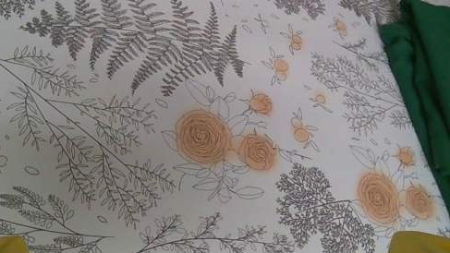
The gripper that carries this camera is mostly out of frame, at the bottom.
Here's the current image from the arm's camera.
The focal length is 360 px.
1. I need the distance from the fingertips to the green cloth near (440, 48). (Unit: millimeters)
352 mm
